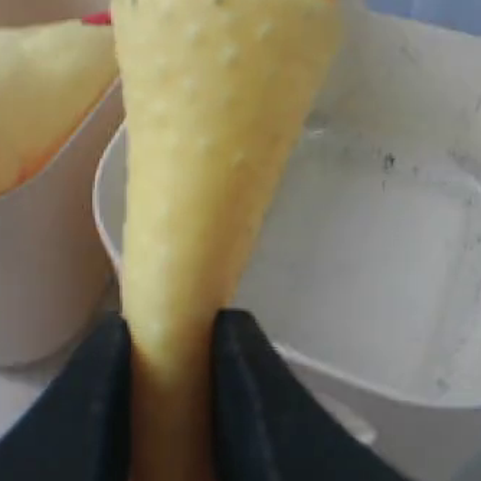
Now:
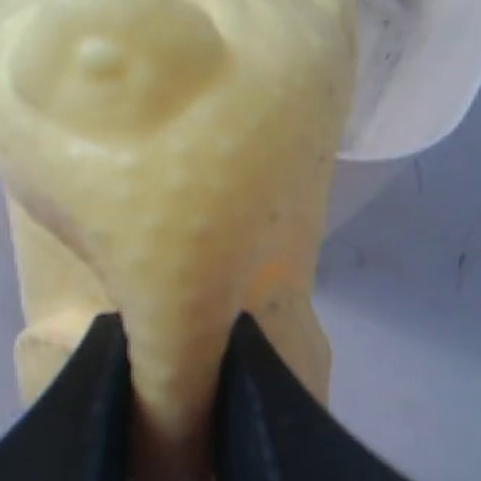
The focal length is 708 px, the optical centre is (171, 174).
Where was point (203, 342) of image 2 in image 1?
moved
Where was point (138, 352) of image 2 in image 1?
moved
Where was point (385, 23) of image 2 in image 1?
[467, 204]
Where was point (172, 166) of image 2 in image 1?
out of view
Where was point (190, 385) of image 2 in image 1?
moved
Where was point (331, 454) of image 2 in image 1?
on the gripper
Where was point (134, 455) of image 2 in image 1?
on the gripper
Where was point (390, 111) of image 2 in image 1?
out of view
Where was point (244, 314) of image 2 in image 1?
on the gripper
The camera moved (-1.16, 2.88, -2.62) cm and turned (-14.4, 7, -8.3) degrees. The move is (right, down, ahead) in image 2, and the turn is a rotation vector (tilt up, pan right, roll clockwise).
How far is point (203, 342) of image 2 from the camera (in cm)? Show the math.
In image 1: it moved, so can't triangulate
Estimated depth ≈ 10.5 cm
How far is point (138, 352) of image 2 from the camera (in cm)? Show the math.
In image 1: it moved, so can't triangulate
Estimated depth ≈ 10.5 cm
